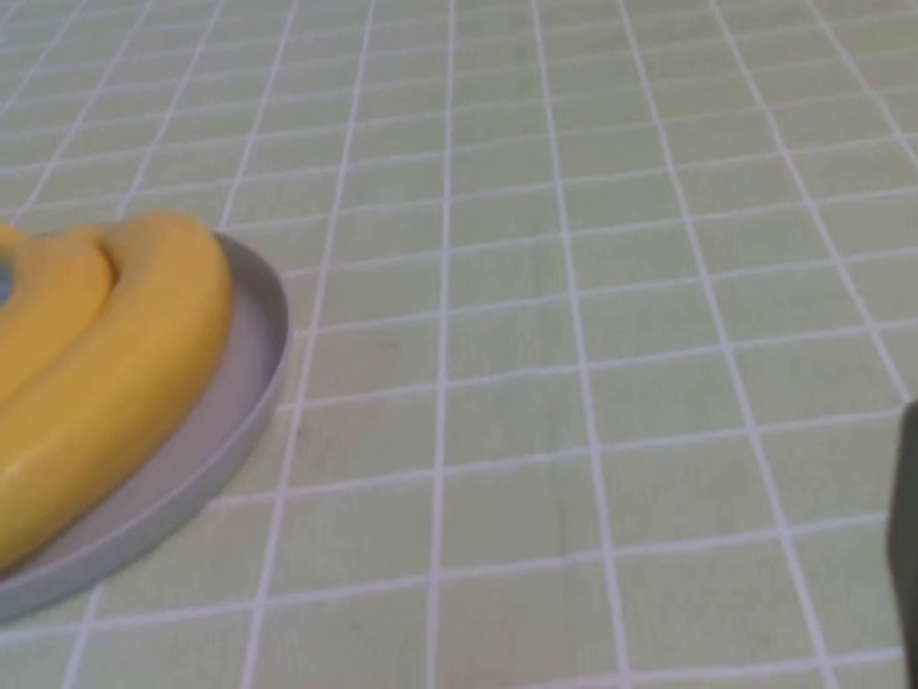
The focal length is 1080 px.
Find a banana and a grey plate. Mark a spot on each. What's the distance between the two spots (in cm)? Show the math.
Banana: pixel (101, 410), depth ≈ 33.5 cm
Grey plate: pixel (201, 457), depth ≈ 36.2 cm
Gap in the image plane ≈ 2.8 cm
Depth gap = 36.2 - 33.5 = 2.7 cm
Total distance = √(gap in the image plane² + depth gap²) = √(2.8² + 2.7²) = 3.9 cm
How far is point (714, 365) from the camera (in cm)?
37.7
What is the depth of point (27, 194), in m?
0.523
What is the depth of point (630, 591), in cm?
30.5
